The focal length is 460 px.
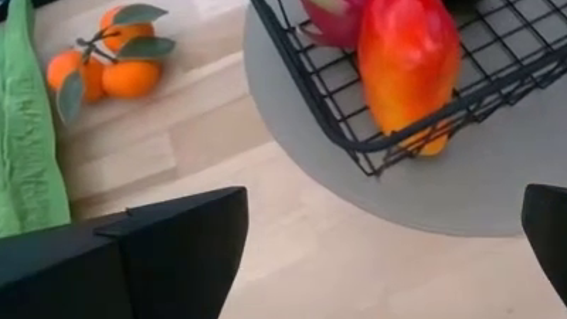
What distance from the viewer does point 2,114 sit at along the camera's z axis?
35.2 cm

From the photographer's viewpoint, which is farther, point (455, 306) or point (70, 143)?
point (70, 143)

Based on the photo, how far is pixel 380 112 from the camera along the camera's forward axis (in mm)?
292

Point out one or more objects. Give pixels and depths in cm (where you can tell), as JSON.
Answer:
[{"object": "mango", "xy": [408, 48], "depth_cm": 25.3}, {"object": "basket", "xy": [349, 135]}]

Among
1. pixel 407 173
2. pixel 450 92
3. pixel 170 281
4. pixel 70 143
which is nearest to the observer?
pixel 170 281

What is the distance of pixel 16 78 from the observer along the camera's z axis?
1.197 feet

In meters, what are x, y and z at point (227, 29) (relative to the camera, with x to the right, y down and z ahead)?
(-0.049, -0.118, 0.415)

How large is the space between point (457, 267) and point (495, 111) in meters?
0.120

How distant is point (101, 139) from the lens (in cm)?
38.3

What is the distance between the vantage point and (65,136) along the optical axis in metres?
0.391

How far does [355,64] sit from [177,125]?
150 millimetres

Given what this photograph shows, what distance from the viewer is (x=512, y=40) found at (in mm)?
346

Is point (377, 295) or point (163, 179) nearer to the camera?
point (377, 295)

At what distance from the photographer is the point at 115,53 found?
36.7 cm

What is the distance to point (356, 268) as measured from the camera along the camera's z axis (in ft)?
0.985

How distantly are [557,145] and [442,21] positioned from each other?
132 millimetres

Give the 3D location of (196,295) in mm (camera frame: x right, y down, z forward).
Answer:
(-15, 24, 86)

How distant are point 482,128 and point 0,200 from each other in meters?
0.326
